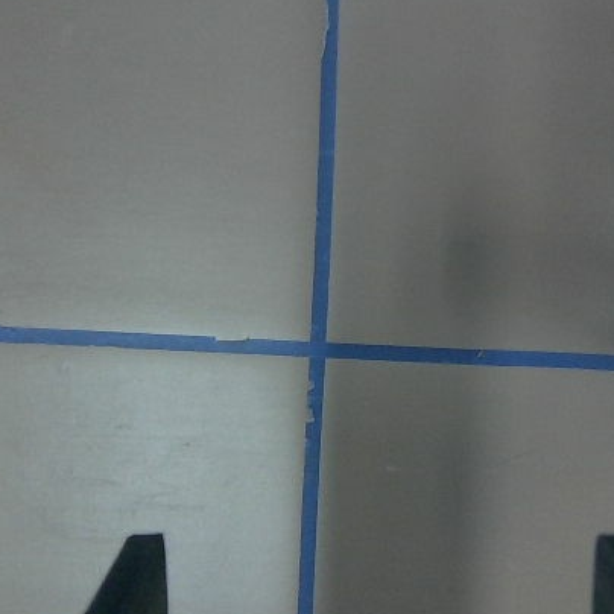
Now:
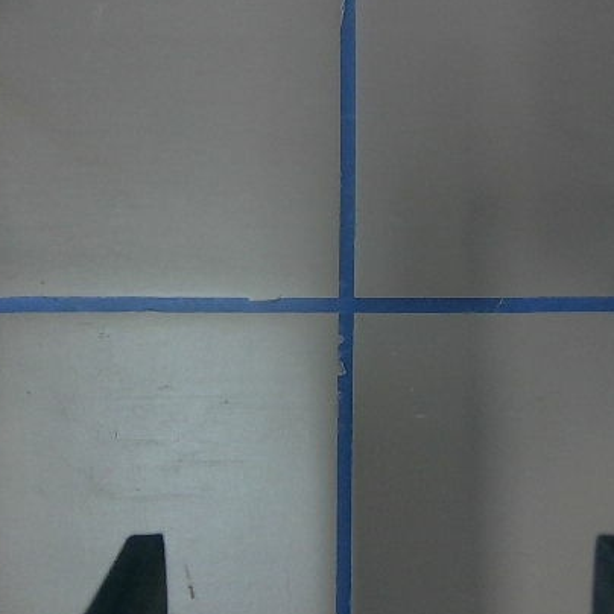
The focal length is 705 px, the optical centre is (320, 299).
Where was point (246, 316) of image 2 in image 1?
[212, 356]
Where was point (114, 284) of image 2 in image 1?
[75, 317]
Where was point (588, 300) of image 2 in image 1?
[572, 355]
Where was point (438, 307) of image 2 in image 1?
[413, 356]
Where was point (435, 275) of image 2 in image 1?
[412, 323]
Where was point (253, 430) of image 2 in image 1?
[214, 475]
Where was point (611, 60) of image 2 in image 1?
[607, 105]
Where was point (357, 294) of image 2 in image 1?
[329, 338]
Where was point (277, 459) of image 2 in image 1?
[238, 506]
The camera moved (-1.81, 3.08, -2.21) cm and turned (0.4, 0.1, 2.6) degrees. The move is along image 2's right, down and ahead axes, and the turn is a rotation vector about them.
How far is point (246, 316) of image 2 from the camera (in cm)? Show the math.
Same point in image 1: (212, 356)
Lens distortion: small
Without the rotation = (212, 356) rotated by (-0.4, -0.1, -2.6) degrees = (213, 366)
Disparity in y = 366 - 316 = 50 px
Pixels from centre = 366 - 299 = 67 px
Depth = (focal length * move down - pixels from centre * move ahead) / disparity = (705 * 3.08 - 67 * (-2.21)) / 50 = (2171.4 - (-148.07)) / 50 = 2319.47 / 50 = 46.4 cm
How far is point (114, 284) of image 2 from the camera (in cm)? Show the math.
Same point in image 1: (75, 317)
Lens distortion: small
Without the rotation = (75, 317) rotated by (-0.4, -0.1, -2.6) degrees = (75, 333)
Disparity in y = 333 - 284 = 49 px
Pixels from centre = 333 - 299 = 34 px
Depth = (focal length * move down - pixels from centre * move ahead) / disparity = (705 * 3.08 - 34 * (-2.21)) / 49 = (2171.4 - (-75.14)) / 49 = 2246.54 / 49 = 45.8 cm
